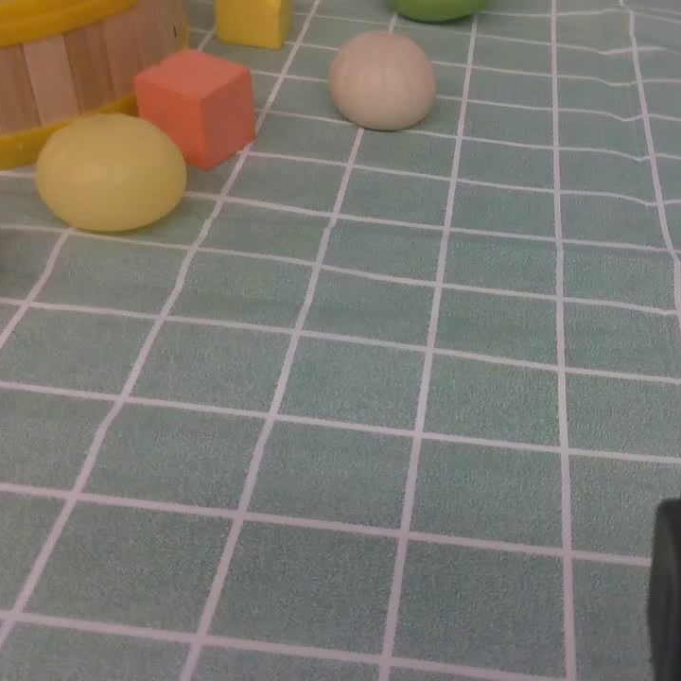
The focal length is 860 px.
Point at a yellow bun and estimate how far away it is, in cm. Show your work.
Position in the image: (111, 178)
Edge pixels: (111, 113), (111, 232)
Size in the image = 232 - 113 = 119 px
Physical size ~ 4.6 cm
Depth = focal length * physical size / size in the image = 860 * 4.6 / 119 = 33.2 cm
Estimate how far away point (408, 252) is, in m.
0.352
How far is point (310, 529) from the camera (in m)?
0.252
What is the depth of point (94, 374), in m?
0.292
